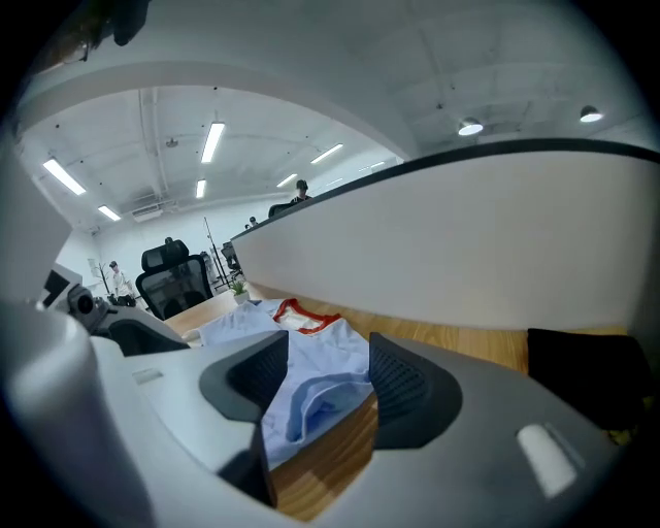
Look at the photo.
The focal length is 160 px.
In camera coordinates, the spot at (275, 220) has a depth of 0.4 meters.
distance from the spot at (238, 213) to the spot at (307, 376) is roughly 6.8 meters
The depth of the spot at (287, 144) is 4.2 meters.
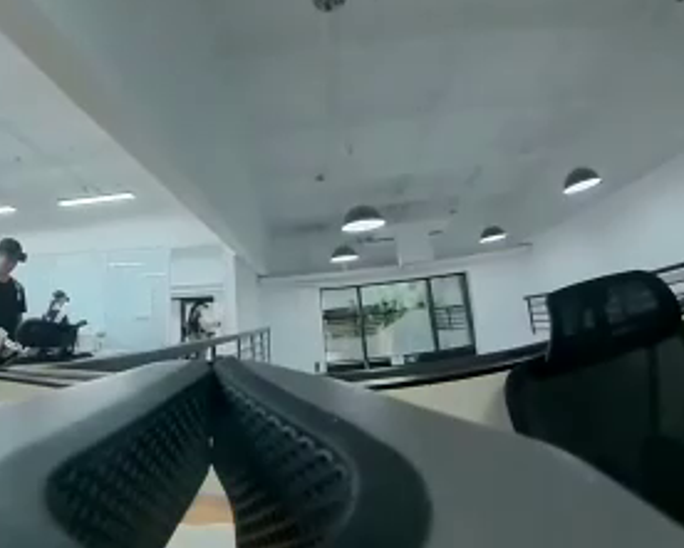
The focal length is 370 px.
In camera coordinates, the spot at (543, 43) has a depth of 3.7 meters.
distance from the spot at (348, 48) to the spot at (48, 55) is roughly 3.0 meters
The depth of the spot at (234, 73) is 3.3 meters.
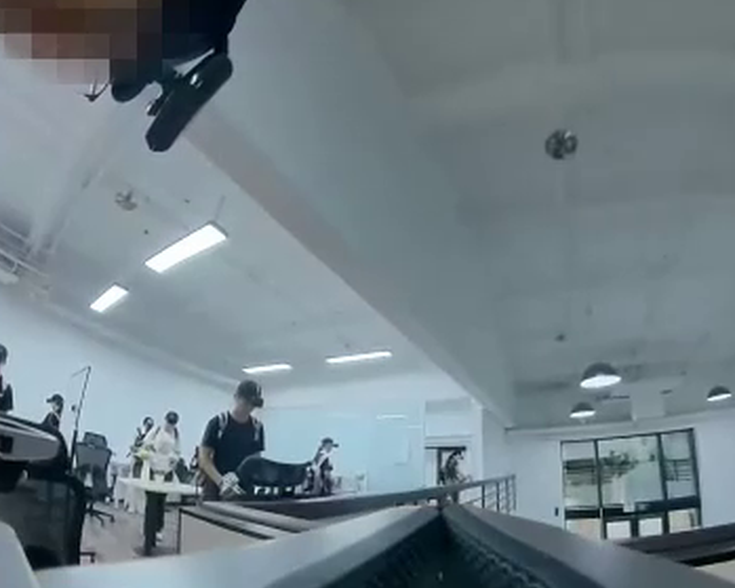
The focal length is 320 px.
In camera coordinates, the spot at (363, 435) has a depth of 5.6 meters.
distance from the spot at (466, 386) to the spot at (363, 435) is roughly 2.7 meters
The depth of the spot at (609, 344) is 4.7 meters.
